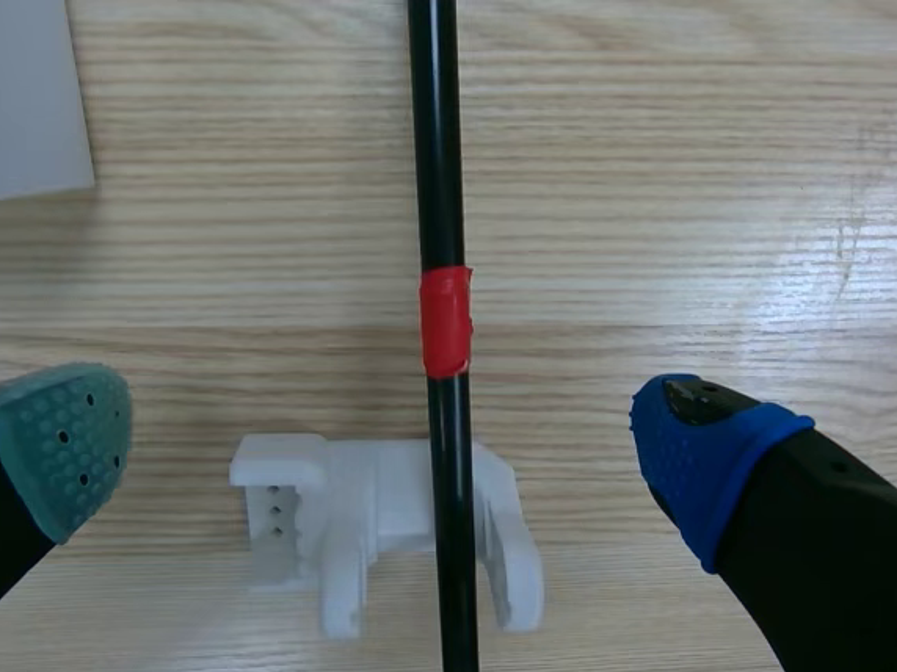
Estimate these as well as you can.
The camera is 18.0 centimetres above the table.
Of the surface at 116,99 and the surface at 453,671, the surface at 453,671 is higher.
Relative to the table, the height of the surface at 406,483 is 1.7 centimetres.
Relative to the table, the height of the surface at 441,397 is 3.2 centimetres.
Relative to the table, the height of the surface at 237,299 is 0.0 centimetres.
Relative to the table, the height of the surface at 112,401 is 7.9 centimetres.
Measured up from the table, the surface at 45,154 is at 1.6 centimetres.
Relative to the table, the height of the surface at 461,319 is 2.9 centimetres.
